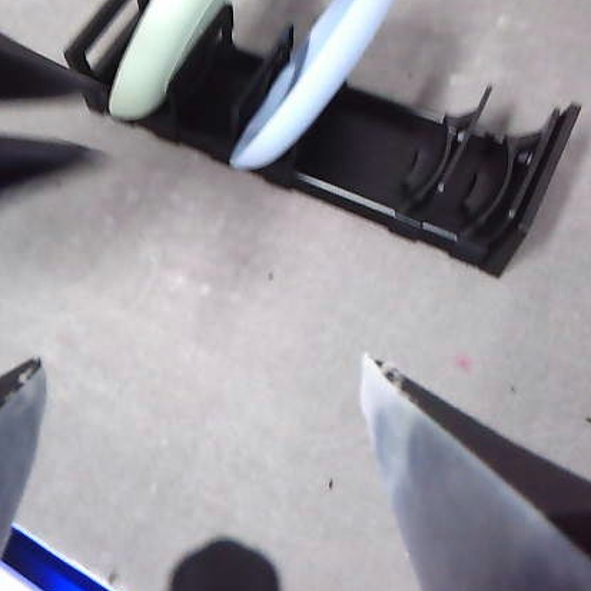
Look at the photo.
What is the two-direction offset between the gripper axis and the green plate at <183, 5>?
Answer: Left by 2.1 cm and up by 6.9 cm
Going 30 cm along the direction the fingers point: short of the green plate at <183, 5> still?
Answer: Yes
